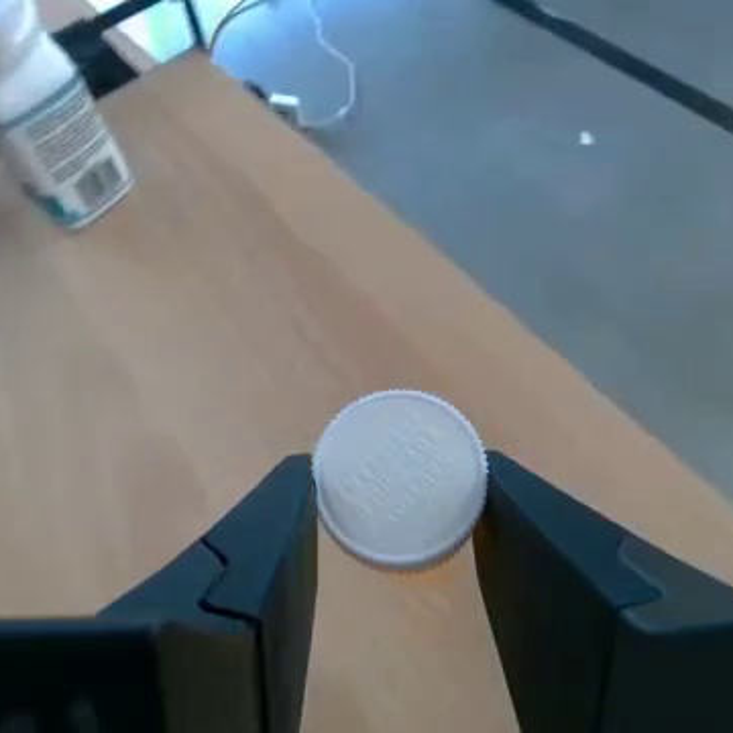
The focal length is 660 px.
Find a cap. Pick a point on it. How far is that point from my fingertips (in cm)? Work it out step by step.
Where the fingertips would meet: at (399, 479), depth ≈ 10.9 cm
Cap: at (398, 467), depth ≈ 9.5 cm
Ahead = object depth - fingertip depth = 9.5 - 10.9 = -1.4 cm
Right of the fingertips ≈ -0.2 cm
Down from the fingertips ≈ -0.4 cm
Distance = √(ahead² + right² + down²) = √((-1.4)² + (-0.2)² + (-0.4)²) = 1.5 cm
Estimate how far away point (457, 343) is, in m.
0.225
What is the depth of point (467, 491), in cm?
9.3
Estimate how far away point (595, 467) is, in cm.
19.8
